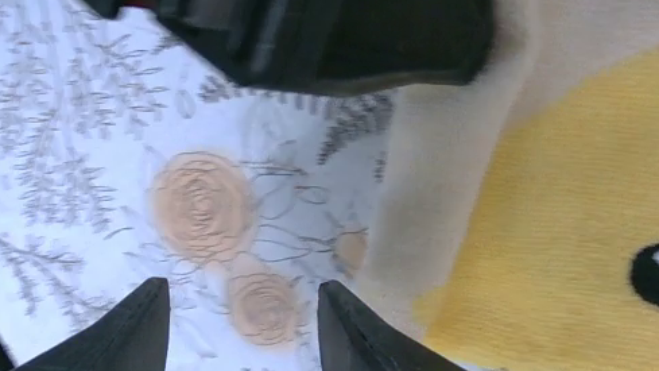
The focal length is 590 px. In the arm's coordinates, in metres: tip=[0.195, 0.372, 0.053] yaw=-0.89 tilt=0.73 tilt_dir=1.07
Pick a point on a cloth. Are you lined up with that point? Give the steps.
Cloth: pixel (590, 248)
Spot straight below the gripper: (291, 243)
Error right in the image ≈ 0.084 m
Error up in the image ≈ 0.010 m
Image right, in the arm's axes = (cos(yaw), sin(yaw)) = (cos(-0.89), sin(-0.89)) = (0.629, -0.777)
Image up, in the arm's axes = (-sin(yaw), cos(yaw)) = (0.777, 0.629)
Move = error right × image right + error up × image up = 0.084 × (0.629, -0.777) + 0.010 × (0.777, 0.629) = (0.061, -0.059) m
New position = tip + move = (0.195, 0.372) + (0.061, -0.059) = (0.256, 0.313) m
Distance to move = √(0.061² + (-0.059)²) = 0.085 m
Lined up (within 0.02 m)? 0.085 ≥ 0.02, so no
